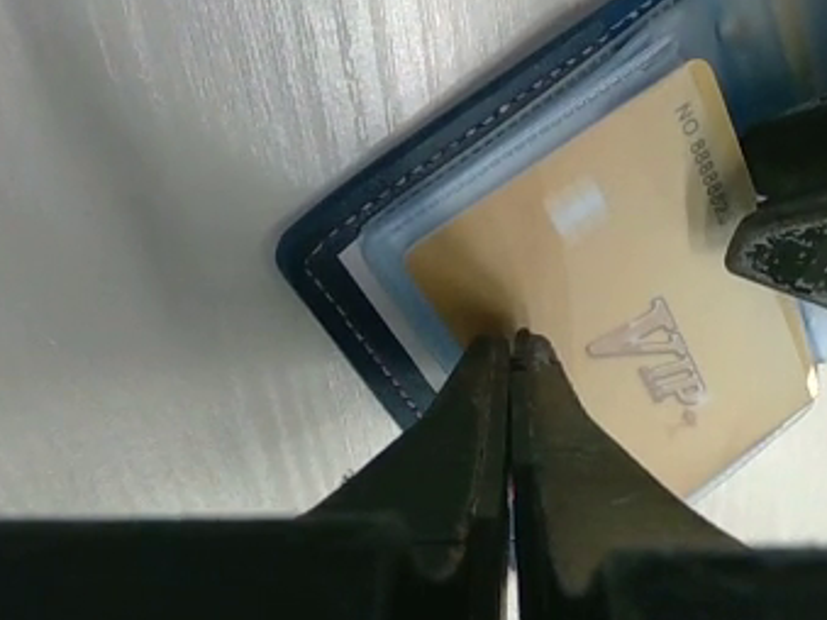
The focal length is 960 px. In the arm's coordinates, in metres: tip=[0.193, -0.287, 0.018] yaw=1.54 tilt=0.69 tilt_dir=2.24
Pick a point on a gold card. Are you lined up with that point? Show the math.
Gold card: pixel (594, 252)
Where the gripper would land if it went straight down: (483, 334)
Error right in the image ≈ 0.016 m
Error up in the image ≈ 0.014 m
Image right, in the arm's axes = (cos(yaw), sin(yaw)) = (cos(1.54), sin(1.54)) = (0.031, 1.000)
Image up, in the arm's axes = (-sin(yaw), cos(yaw)) = (-1.000, 0.031)
Move = error right · image right + error up · image up = 0.016 · (0.031, 1.000) + 0.014 · (-1.000, 0.031) = (-0.014, 0.016) m
Target = tip + move = (0.193, -0.287) + (-0.014, 0.016) = (0.179, -0.271) m
Length of the move = √((-0.014)² + 0.016²) = 0.021 m
Lined up (within 0.02 m)? 0.021 ≥ 0.02, so no
